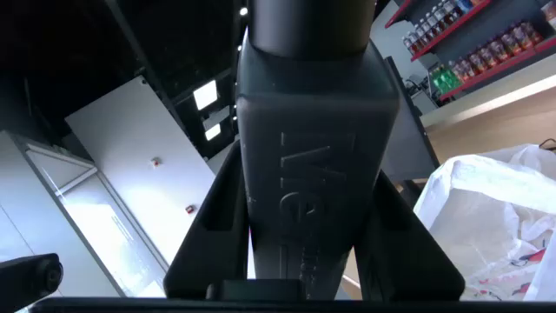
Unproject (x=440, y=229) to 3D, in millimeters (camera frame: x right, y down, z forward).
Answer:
(301, 132, 521)

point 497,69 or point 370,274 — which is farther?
point 497,69

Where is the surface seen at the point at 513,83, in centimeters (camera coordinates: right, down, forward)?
(45.3, -14.1, 54.1)

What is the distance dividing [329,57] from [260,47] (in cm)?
1.6

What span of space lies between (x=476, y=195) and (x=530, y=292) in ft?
0.691

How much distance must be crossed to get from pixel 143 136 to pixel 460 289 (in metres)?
4.140

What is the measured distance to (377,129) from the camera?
0.190 feet

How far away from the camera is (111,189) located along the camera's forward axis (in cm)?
345.5

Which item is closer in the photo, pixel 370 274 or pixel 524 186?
pixel 370 274

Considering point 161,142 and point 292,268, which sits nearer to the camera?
point 292,268

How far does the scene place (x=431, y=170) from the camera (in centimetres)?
60.4

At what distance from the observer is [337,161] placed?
0.064m

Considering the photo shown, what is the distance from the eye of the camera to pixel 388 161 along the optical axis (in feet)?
2.541

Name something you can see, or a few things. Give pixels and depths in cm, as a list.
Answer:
- bottle [304, 174]: 6.7 cm

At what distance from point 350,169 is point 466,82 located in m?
2.576

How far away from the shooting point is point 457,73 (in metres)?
2.181

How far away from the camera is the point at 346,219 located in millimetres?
81

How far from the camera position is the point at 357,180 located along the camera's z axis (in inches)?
2.72
